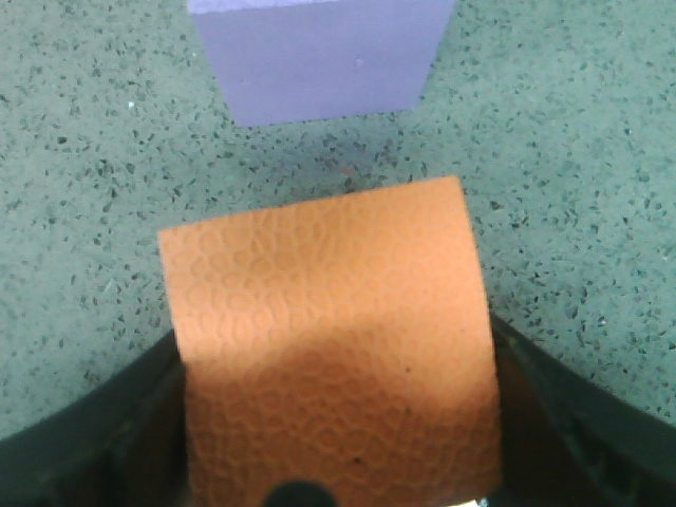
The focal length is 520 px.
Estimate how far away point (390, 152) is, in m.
0.171
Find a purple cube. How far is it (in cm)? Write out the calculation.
Pixel: (292, 60)
Endpoints: (211, 62), (430, 62)
Apparent size = 430 − 211 = 219 px
Physical size ≈ 5.9 cm
Depth = focal length × physical size / apparent size = 520 × 5.9 / 219 = 14.0 cm
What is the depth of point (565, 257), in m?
0.164
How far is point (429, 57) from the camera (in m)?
0.141
